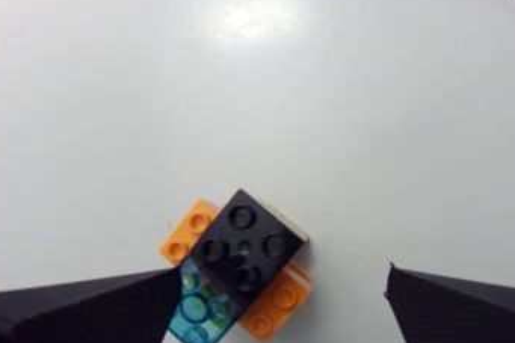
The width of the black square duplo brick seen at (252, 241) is 3.1 cm.
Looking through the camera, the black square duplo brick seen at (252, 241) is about 12.6 cm away.
